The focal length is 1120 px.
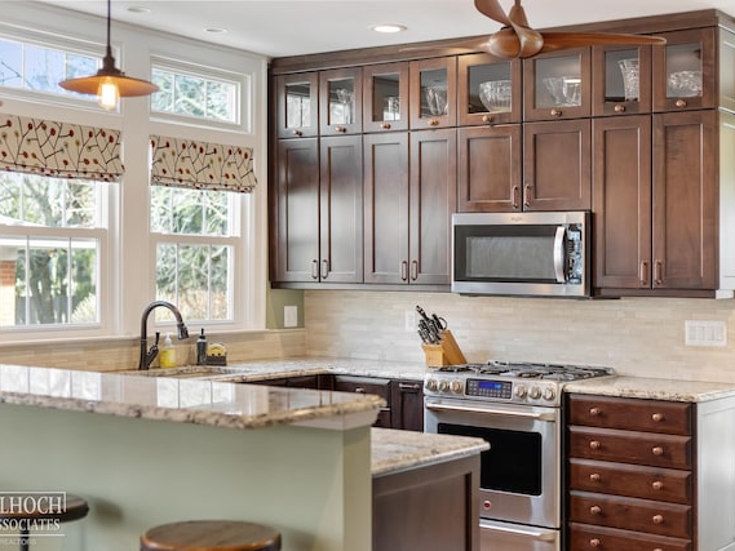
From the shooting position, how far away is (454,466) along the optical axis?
3.30 metres

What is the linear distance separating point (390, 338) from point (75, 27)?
2.45m

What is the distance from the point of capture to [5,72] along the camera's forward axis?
513cm

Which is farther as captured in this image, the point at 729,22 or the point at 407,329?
the point at 407,329

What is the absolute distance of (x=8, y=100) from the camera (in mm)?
5112

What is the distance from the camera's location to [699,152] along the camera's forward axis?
514cm

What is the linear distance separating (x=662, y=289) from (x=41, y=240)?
294 centimetres

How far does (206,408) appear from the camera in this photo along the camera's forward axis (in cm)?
273

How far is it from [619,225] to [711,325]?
691 millimetres

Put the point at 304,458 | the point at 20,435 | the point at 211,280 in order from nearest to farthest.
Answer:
the point at 304,458 → the point at 20,435 → the point at 211,280

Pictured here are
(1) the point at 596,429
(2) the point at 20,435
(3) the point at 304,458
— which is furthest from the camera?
(1) the point at 596,429

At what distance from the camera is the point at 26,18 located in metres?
5.16

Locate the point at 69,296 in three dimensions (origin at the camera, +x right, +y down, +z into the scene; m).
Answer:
(-1.45, 0.10, 5.46)

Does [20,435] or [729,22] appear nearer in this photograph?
[20,435]

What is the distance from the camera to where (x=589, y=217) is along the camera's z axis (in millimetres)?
5370

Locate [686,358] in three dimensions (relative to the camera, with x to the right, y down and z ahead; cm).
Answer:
(157, 41, 550)

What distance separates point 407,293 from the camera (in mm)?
6440

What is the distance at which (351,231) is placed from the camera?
6.20 metres

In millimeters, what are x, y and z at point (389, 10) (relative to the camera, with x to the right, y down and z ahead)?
(103, -1239, 5234)

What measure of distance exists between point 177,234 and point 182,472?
2988 millimetres

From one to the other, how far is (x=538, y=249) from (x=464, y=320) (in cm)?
88

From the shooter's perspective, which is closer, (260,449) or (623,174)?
(260,449)

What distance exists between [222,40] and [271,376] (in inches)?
71.5
